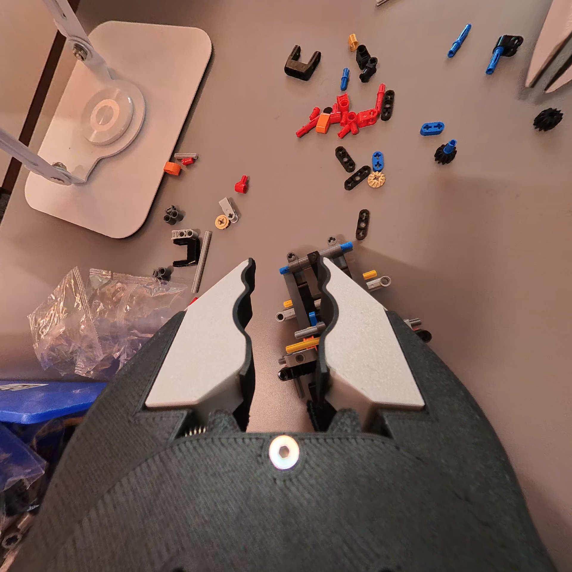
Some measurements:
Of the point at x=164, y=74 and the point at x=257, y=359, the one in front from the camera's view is the point at x=257, y=359.
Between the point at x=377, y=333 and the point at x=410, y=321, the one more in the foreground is the point at x=377, y=333.
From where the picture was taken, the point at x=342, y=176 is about 8 inches away.
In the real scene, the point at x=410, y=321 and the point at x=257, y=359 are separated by 5 inches, point to point.
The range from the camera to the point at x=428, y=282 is 7 inches.
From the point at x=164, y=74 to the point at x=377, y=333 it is 13 inches.
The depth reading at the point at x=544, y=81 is 7 inches.
